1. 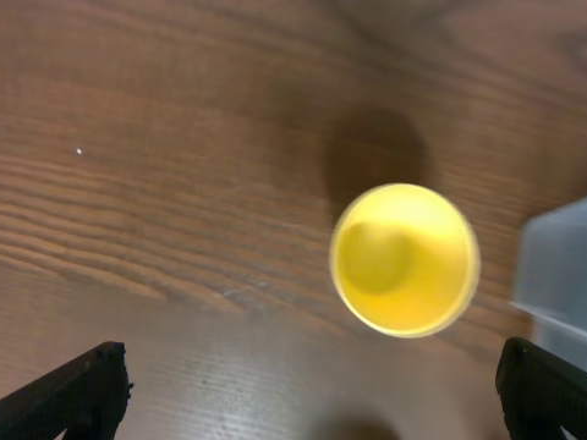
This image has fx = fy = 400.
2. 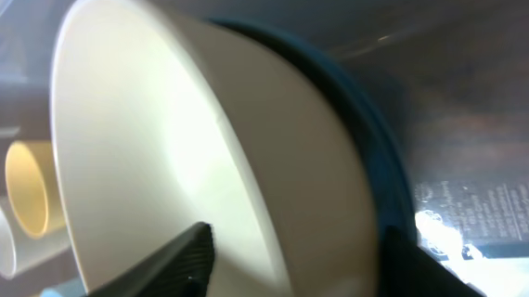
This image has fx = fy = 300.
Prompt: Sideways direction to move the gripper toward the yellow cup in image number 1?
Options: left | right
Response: right

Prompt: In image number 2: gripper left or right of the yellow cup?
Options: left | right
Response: right

